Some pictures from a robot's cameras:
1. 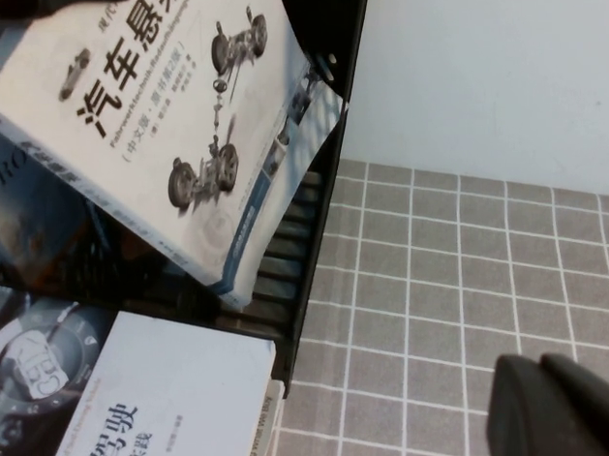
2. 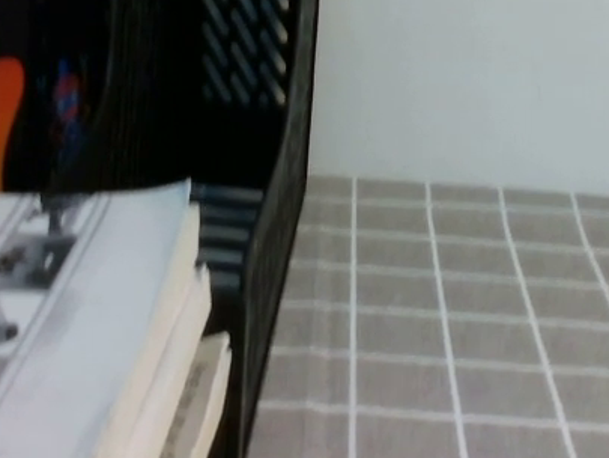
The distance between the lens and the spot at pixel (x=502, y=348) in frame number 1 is 504 mm.
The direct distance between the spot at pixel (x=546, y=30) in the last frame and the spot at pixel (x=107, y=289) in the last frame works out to 382 mm.
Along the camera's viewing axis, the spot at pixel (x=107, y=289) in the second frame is 258 mm out.
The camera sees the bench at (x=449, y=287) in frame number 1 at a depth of 540 mm.
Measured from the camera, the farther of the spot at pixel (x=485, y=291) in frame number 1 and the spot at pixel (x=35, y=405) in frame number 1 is the spot at pixel (x=485, y=291) in frame number 1.
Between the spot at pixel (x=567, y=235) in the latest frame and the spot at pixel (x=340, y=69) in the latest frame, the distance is 175 mm.
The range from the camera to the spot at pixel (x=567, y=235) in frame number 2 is 558 mm.
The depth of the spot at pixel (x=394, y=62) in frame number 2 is 565 mm.
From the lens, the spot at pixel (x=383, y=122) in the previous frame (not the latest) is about 588 mm away.
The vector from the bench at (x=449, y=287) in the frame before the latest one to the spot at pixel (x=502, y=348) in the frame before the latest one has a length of 70 mm.
